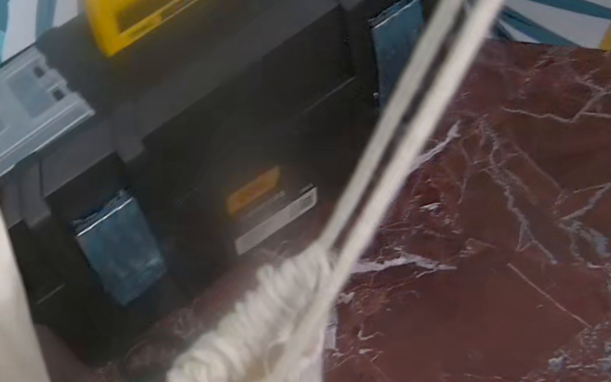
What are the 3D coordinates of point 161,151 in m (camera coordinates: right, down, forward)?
(-0.097, -0.025, 0.338)

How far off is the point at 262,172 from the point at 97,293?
153mm

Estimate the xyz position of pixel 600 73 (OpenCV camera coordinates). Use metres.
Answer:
(0.250, -0.099, 0.566)

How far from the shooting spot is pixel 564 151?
0.51 meters

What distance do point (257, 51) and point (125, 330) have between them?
8.75 inches

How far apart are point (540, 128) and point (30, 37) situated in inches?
19.38

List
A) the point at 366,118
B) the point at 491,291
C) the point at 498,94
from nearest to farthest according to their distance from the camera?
the point at 491,291
the point at 366,118
the point at 498,94

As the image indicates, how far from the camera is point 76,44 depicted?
1.270 ft

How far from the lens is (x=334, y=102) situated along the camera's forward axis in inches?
16.85

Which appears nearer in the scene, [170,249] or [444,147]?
[170,249]

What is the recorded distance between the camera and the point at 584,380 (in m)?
0.38

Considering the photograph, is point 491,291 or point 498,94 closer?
point 491,291

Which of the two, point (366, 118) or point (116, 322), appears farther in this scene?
point (366, 118)

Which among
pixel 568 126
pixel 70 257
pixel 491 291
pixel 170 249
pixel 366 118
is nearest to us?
pixel 70 257

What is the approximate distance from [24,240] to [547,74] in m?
0.49

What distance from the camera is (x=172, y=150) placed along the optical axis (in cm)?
34.5

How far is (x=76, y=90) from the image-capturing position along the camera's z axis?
0.34 meters

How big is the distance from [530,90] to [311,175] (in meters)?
0.23

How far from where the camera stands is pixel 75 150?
309 mm

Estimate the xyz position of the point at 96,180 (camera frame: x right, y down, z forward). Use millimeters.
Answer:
(-134, -7, 316)

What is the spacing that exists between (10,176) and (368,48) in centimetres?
27.4

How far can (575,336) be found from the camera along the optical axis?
400mm

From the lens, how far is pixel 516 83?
57.5 cm
